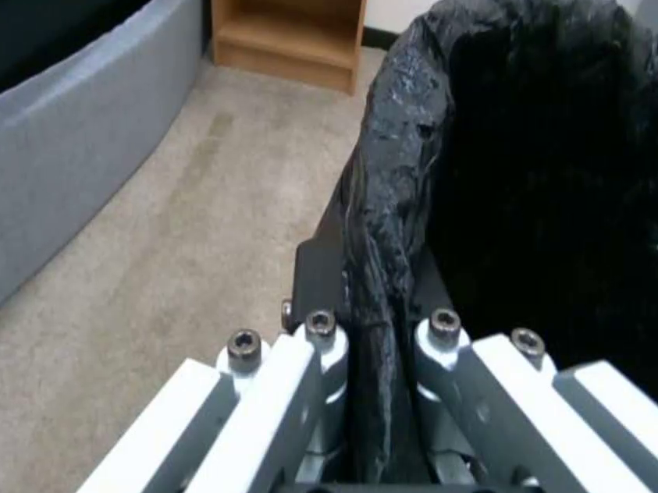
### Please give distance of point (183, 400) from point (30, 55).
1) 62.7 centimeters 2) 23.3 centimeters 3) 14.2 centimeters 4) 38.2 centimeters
1

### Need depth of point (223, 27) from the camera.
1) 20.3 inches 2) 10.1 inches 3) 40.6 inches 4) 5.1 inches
3

